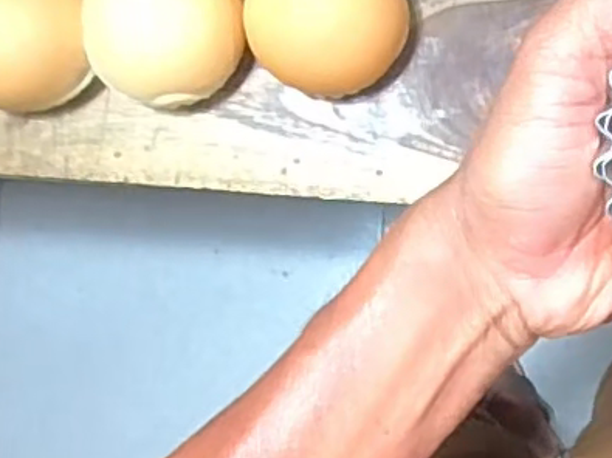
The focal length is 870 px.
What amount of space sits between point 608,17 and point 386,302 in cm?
10.7

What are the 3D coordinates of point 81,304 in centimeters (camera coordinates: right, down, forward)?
(-32.6, 11.0, 132.3)

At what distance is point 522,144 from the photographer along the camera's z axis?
23.3 centimetres

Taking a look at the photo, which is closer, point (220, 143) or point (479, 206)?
point (479, 206)

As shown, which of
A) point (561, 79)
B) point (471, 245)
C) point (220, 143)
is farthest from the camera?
point (220, 143)

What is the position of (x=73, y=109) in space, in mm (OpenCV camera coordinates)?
(-148, -77, 577)

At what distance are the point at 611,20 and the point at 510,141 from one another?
41mm

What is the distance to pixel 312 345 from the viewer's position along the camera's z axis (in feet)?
0.90

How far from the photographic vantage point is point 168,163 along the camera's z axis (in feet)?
1.85

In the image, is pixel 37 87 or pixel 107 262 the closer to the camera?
pixel 37 87

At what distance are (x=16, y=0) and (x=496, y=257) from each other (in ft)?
1.23

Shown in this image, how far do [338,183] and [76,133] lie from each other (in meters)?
0.17

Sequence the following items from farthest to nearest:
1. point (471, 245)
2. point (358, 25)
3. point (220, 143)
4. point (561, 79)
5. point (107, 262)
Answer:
point (107, 262), point (220, 143), point (358, 25), point (471, 245), point (561, 79)

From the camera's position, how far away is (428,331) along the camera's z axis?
0.878ft

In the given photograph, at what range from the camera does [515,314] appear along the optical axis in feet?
0.87

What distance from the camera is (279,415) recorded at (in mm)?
274

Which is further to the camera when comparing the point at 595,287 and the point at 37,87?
the point at 37,87

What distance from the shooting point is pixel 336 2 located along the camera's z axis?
0.50 m

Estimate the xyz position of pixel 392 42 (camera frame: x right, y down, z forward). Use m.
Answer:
(0.051, -0.109, 0.502)

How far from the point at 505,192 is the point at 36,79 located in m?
0.37

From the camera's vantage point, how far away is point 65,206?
132.0cm

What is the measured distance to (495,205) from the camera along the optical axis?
24.2cm

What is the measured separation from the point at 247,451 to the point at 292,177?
0.29 metres
